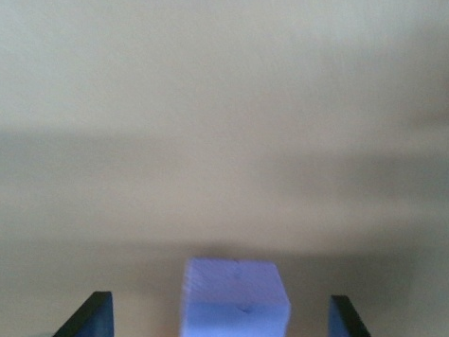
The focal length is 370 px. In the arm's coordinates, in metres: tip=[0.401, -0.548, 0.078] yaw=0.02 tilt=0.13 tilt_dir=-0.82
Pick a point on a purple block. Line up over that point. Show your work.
Purple block: at (229, 332)
Spot straight below the gripper: (218, 246)
Offset right in the image ≈ 0.004 m
Offset up in the image ≈ -0.024 m
Image right, in the arm's axes = (cos(yaw), sin(yaw)) = (cos(0.02), sin(0.02)) = (1.000, 0.020)
Image up, in the arm's axes = (-sin(yaw), cos(yaw)) = (-0.020, 1.000)
Move = offset right · image right + offset up · image up = 0.004 · (1.000, 0.020) + (-0.024) · (-0.020, 1.000) = (0.004, -0.024) m
New position = tip + move = (0.401, -0.548) + (0.004, -0.024) = (0.405, -0.572) m
Length of the move = √(0.004² + (-0.024)²) = 0.024 m
Lined up before the move (within 0.02 m)? 0.024 ≥ 0.02, so no
